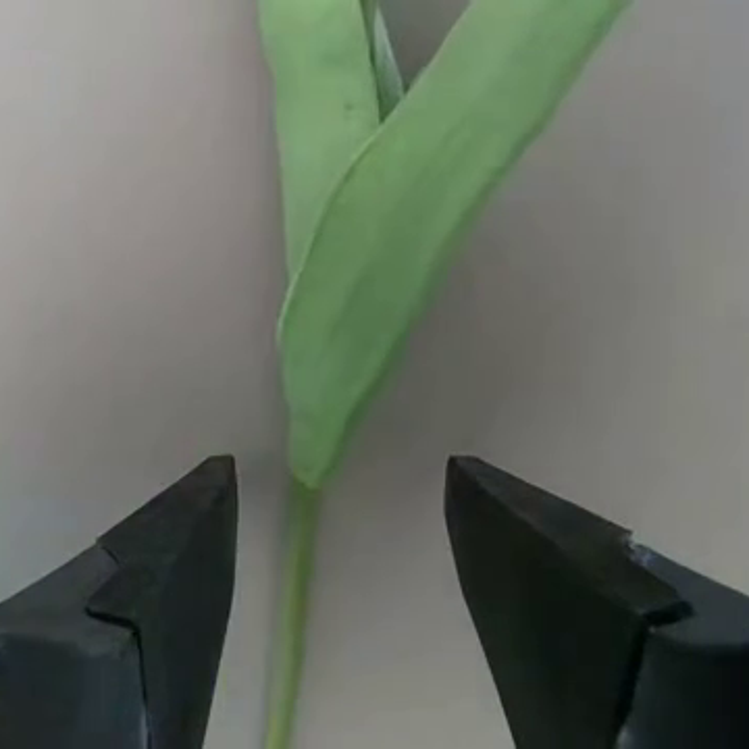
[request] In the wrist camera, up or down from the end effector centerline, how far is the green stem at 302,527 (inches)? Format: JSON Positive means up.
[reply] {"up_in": -0.5}
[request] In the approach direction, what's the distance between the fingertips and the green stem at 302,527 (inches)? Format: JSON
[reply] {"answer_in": 0.5}
